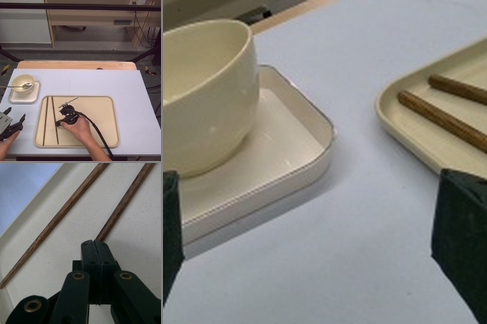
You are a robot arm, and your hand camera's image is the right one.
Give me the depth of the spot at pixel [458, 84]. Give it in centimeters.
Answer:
~25.7 cm
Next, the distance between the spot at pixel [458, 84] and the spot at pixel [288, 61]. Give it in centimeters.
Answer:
~15.7 cm
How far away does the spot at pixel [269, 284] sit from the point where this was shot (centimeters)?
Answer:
~18.2 cm
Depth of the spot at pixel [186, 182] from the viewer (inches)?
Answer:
~9.8 in
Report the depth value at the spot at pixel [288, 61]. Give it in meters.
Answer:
~0.358 m
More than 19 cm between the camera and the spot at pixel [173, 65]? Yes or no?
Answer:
Yes
